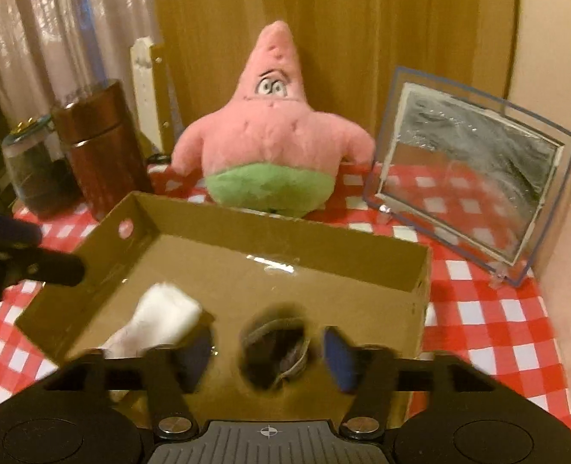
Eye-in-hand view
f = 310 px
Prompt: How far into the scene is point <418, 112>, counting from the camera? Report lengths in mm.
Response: Approximately 314 mm.

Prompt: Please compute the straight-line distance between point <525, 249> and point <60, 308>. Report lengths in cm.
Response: They're about 49.1 cm apart.

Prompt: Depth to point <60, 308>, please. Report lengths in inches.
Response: Close to 10.6 in.

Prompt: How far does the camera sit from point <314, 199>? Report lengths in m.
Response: About 0.357 m.

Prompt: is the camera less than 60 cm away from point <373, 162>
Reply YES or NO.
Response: YES

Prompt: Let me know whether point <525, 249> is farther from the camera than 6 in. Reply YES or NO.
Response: YES

